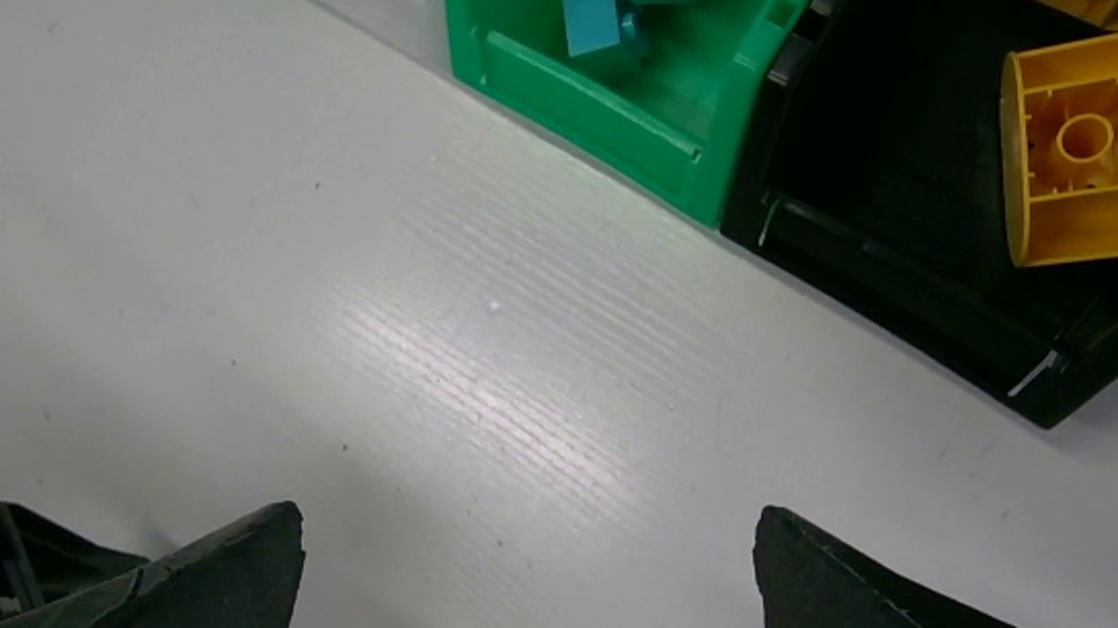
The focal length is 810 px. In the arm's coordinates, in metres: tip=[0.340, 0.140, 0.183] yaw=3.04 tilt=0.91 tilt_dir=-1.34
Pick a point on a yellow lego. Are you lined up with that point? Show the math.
Yellow lego: pixel (1077, 99)
Where the gripper would land if it went straight down: (722, 455)
Offset right in the image ≈ 0.108 m
Offset up in the image ≈ 0.105 m
Image right, in the arm's axes = (cos(yaw), sin(yaw)) = (cos(3.04), sin(3.04)) = (-0.995, 0.101)
Image up, in the arm's axes = (-sin(yaw), cos(yaw)) = (-0.101, -0.995)
Move = offset right * image right + offset up * image up = 0.108 * (-0.995, 0.101) + 0.105 * (-0.101, -0.995) = (-0.118, -0.094) m
New position = tip + move = (0.340, 0.140) + (-0.118, -0.094) = (0.222, 0.046) m
Distance to move = sqrt((-0.118)^2 + (-0.094)^2) = 0.151 m
Lined up (within 0.02 m)? 0.151 >= 0.02, so no
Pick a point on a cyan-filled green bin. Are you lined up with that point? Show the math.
Cyan-filled green bin: pixel (667, 124)
Where the gripper would land if it went straight down: (722, 455)
Offset right in the image ≈ -0.009 m
Offset up in the image ≈ 0.113 m
Image right, in the arm's axes = (cos(yaw), sin(yaw)) = (cos(3.04), sin(3.04)) = (-0.995, 0.101)
Image up, in the arm's axes = (-sin(yaw), cos(yaw)) = (-0.101, -0.995)
Move = offset right * image right + offset up * image up = -0.009 * (-0.995, 0.101) + 0.113 * (-0.101, -0.995) = (-0.002, -0.113) m
New position = tip + move = (0.340, 0.140) + (-0.002, -0.113) = (0.338, 0.027) m
Distance to move = sqrt((-0.002)^2 + (-0.113)^2) = 0.113 m
Lined up (within 0.02 m)? 0.113 >= 0.02, so no
